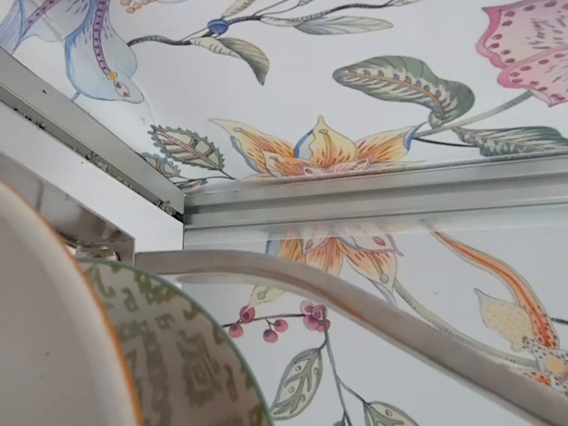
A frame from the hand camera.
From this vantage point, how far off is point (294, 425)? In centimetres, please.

47.5 centimetres

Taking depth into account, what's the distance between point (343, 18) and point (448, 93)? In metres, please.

0.109 metres

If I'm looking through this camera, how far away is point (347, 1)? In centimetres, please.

28.8 centimetres

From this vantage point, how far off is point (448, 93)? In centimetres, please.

37.8 centimetres

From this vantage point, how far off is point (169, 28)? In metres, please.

0.295 metres

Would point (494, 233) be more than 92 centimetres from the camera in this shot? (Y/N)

N

